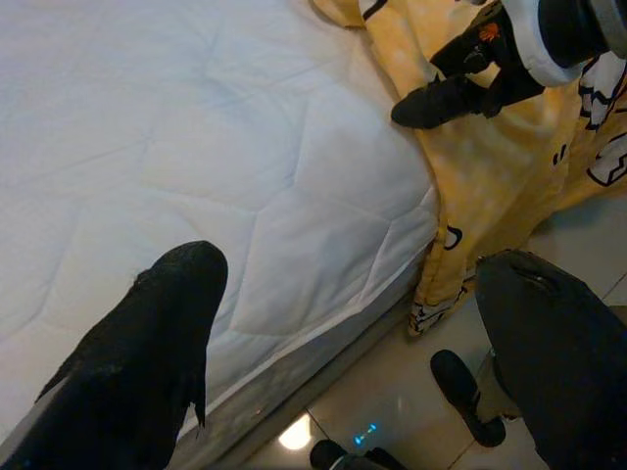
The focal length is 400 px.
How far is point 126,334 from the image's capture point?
0.064m

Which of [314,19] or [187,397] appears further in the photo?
[314,19]

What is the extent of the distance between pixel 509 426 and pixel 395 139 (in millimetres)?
695

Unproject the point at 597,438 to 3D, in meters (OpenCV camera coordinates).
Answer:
(0.043, 0.030, 0.061)

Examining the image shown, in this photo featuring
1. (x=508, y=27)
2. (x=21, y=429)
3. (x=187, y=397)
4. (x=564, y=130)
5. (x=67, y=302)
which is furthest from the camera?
(x=564, y=130)

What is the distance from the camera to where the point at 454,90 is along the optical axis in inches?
10.00

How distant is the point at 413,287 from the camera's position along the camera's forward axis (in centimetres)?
53.0

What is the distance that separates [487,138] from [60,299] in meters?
0.342

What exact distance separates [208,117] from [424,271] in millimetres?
283

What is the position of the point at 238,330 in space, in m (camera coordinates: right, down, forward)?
(-0.055, 0.064, 0.279)

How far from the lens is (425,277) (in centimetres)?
46.4

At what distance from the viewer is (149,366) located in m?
0.063

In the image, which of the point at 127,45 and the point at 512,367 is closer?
the point at 512,367

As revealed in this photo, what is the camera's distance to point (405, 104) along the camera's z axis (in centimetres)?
29.8

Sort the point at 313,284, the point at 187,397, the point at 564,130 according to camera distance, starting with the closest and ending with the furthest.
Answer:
the point at 187,397
the point at 313,284
the point at 564,130

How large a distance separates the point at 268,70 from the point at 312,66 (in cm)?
3.6

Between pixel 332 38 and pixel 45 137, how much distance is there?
0.244 metres

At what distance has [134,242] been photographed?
270 millimetres

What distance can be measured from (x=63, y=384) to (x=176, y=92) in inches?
12.09

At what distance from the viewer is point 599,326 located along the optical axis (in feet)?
0.222

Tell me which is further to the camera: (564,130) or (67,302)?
(564,130)

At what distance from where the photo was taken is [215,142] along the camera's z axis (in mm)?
301

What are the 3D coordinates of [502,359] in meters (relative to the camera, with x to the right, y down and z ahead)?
(0.039, 0.026, 0.084)
